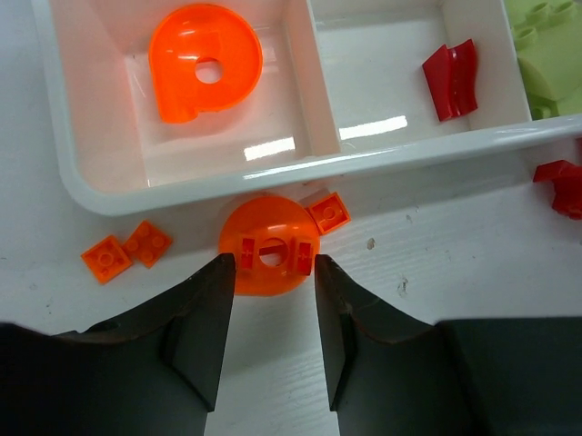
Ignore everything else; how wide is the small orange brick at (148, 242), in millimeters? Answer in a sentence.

The span of the small orange brick at (148, 242) from edge to edge is 16 mm.

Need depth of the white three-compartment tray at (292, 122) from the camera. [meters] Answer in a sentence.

The distance between the lens and the white three-compartment tray at (292, 122) is 0.17 m.

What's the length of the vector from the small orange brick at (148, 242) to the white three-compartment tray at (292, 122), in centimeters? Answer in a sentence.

From the small orange brick at (148, 242) to the white three-compartment tray at (292, 122) it is 9 cm.

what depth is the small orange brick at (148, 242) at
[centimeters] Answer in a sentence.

Along the camera's viewing axis, the small orange brick at (148, 242) is 16 cm out.

